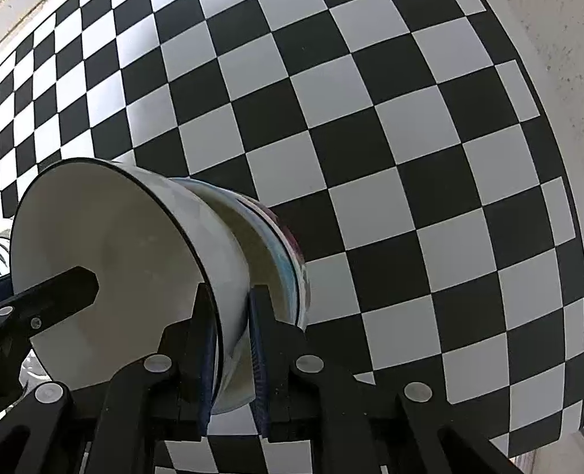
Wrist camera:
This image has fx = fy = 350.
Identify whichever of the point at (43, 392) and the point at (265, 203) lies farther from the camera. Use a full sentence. In terms of distance to the camera, between the point at (43, 392) and the point at (265, 203) the larger belongs to the point at (265, 203).
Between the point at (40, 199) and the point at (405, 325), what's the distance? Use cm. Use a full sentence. The point at (405, 325) lies at a distance from the point at (40, 199) of about 19.4 cm.
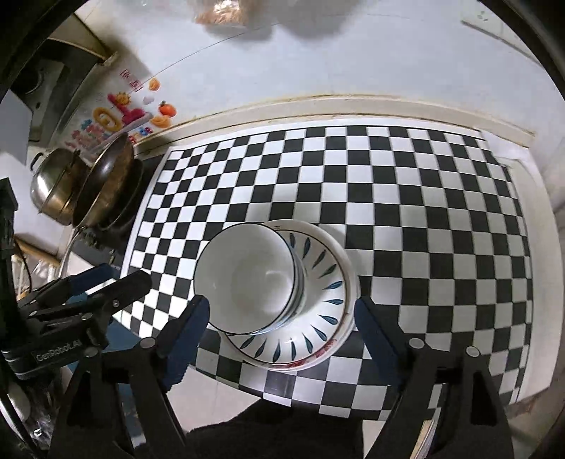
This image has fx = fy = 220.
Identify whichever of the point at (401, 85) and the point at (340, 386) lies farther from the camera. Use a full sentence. In terms of distance to the camera, between the point at (401, 85) and the point at (340, 386) the larger belongs to the point at (401, 85).
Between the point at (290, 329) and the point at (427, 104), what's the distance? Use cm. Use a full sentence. The point at (427, 104) lies at a distance from the point at (290, 329) of about 47.0 cm.
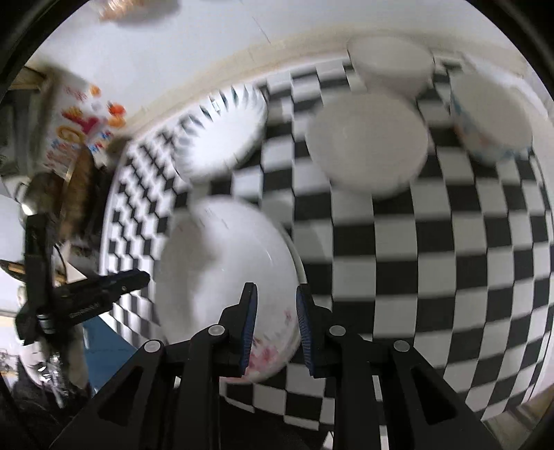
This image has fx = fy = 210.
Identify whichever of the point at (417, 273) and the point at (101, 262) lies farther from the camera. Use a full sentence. In terms of distance to the camera, between the point at (417, 273) and the point at (101, 262) the larger belongs to the point at (101, 262).
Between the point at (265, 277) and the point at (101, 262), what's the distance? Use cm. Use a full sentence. The point at (101, 262) lies at a distance from the point at (265, 277) of about 48.8 cm.
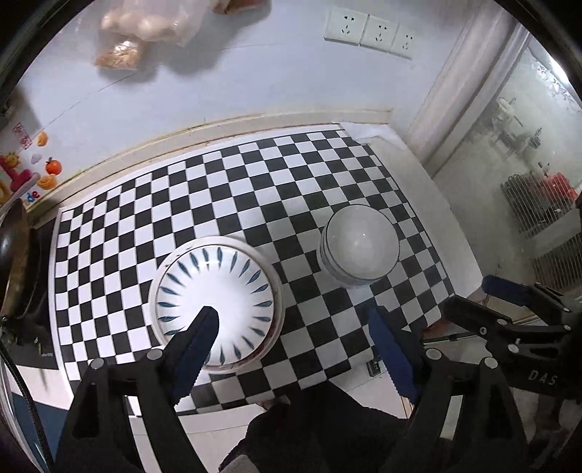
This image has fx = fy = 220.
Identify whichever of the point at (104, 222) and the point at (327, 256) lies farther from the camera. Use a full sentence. In terms of distance to the camera, between the point at (104, 222) and the point at (327, 256) the larger belongs to the point at (104, 222).
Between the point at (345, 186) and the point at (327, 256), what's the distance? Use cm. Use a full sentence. The point at (327, 256) lies at a distance from the point at (345, 186) of about 20.3 cm.
